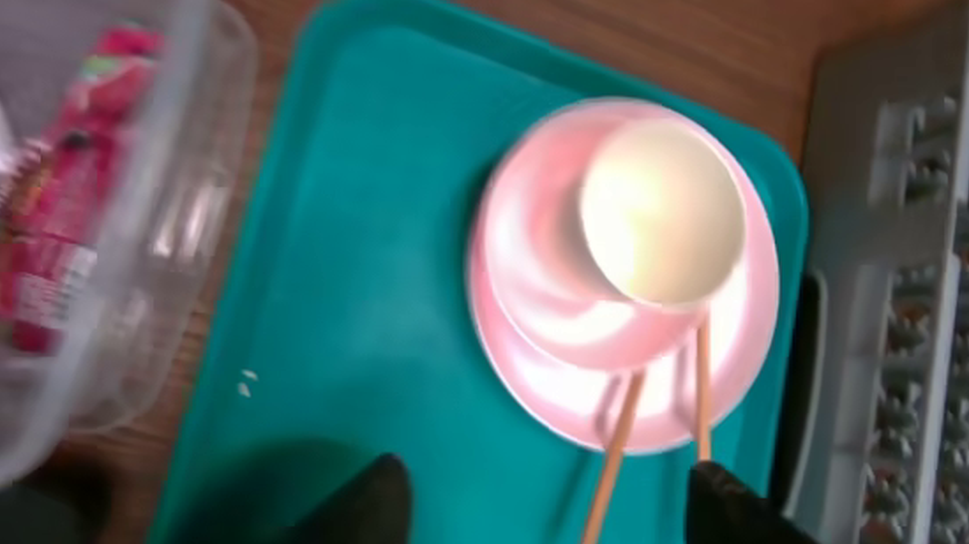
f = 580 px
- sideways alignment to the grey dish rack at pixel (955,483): right: 27.5 centimetres
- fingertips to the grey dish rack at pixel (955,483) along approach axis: 21.6 centimetres
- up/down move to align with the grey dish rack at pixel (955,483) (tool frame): down: 22.1 centimetres
